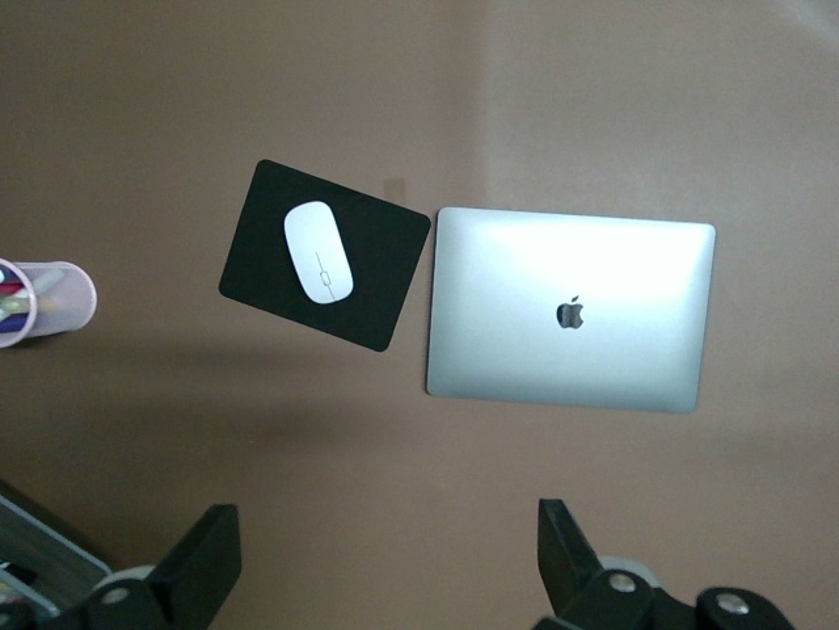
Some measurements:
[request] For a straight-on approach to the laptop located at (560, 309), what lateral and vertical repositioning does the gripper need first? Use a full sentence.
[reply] Relative to where the gripper currently aims, the laptop located at (560, 309) lies 16.1 centimetres to the right and 4.0 centimetres up.
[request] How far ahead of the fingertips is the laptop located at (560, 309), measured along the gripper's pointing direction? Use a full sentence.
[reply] Only counting the approach direction, the laptop located at (560, 309) is forward of the fingertip plane by 40.3 centimetres.
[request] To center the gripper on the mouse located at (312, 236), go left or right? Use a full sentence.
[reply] Compared with the jaws, the mouse located at (312, 236) is off to the left.
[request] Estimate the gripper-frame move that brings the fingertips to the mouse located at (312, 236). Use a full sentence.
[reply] Measured from the fingertips in the tool frame, the mouse located at (312, 236) lies 11.0 centimetres to the left, 11.8 centimetres up and 39.6 centimetres forward.
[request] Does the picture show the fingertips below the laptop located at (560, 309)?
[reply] Yes.
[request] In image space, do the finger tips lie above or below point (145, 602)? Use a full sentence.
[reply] The finger tips appear above point (145, 602) in the photo.
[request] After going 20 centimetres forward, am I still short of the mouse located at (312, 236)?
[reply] yes
